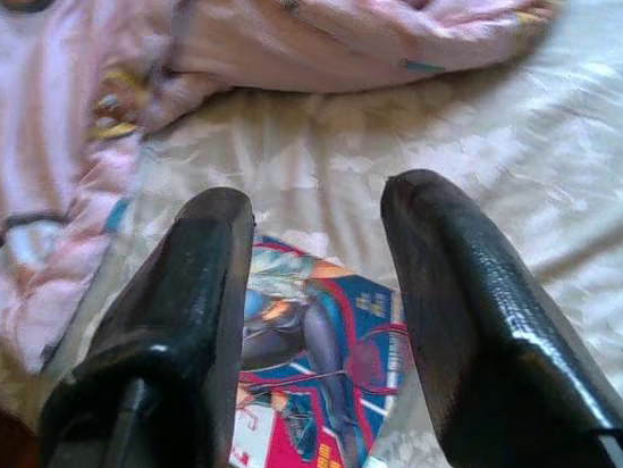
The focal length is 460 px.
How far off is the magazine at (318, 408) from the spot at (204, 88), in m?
0.301m
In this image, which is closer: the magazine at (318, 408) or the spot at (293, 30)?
the magazine at (318, 408)
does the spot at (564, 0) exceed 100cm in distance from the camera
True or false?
false
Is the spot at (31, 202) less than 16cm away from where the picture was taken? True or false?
false
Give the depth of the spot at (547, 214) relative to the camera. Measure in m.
0.343m
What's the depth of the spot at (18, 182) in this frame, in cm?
38.6cm
